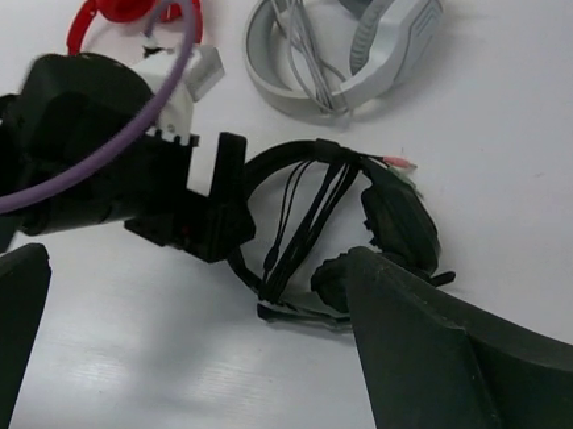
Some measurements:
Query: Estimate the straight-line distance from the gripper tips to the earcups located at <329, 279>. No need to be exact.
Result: about 29 cm
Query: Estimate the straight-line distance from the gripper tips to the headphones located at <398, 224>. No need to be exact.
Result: about 31 cm
